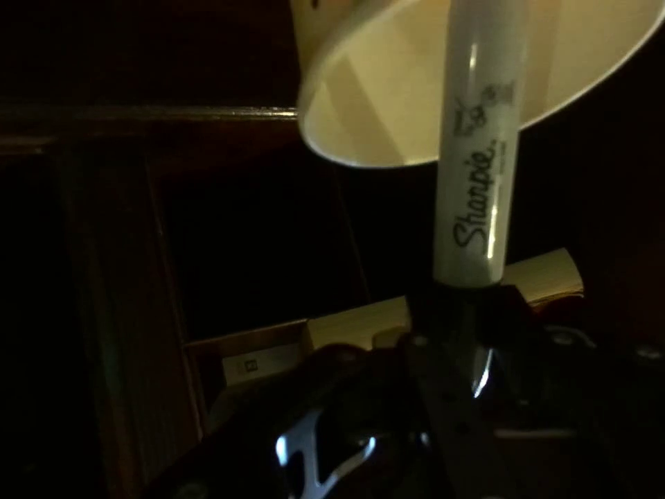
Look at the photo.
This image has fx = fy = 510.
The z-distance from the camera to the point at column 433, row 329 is five inches.
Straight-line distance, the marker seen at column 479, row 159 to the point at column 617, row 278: fourteen inches.
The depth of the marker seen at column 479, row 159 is five inches.
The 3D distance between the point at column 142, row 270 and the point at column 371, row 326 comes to six inches.
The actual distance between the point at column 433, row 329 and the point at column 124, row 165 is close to ten inches.
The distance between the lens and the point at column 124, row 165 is twelve inches.
